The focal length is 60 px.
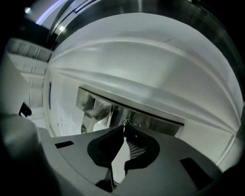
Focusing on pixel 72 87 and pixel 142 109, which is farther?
pixel 72 87

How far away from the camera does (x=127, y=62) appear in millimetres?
85

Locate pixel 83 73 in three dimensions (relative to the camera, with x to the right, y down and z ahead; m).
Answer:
(-0.094, -0.056, 0.115)

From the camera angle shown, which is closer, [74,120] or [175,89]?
[175,89]

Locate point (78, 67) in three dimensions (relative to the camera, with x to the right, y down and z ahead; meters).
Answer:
(-0.116, -0.077, 0.116)

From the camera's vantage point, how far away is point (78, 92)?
6.29 inches

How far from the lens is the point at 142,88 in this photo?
8.8 centimetres

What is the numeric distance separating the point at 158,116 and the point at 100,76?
14.2 cm

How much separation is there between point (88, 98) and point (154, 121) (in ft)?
0.581

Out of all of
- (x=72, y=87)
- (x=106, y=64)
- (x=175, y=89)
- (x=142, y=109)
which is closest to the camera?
(x=175, y=89)

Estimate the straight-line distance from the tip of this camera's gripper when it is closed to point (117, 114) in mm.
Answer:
22

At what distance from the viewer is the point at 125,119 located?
0.128 metres

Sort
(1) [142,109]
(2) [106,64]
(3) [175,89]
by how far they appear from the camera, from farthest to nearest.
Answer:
1. (1) [142,109]
2. (2) [106,64]
3. (3) [175,89]

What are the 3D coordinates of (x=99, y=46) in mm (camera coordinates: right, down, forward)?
(-48, -103, 91)

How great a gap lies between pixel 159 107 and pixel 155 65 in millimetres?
67

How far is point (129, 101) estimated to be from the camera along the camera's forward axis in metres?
0.121

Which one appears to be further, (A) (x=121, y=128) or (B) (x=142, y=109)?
(B) (x=142, y=109)

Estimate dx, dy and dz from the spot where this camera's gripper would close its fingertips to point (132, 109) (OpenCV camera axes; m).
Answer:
(0.026, -0.028, 0.012)

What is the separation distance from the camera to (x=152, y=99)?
0.087 m

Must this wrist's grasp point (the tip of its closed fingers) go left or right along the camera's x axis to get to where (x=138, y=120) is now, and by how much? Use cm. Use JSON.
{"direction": "right", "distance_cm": 3.9}

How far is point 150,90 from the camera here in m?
0.085

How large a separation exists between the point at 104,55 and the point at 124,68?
5.1cm

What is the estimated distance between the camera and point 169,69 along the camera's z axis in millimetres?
70

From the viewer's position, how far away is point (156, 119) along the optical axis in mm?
113

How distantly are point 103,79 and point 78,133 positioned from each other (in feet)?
0.844

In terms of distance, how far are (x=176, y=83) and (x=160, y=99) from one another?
3.7 centimetres

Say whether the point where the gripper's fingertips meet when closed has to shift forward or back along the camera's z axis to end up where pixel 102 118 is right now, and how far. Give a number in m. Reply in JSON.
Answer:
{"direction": "forward", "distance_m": 0.022}
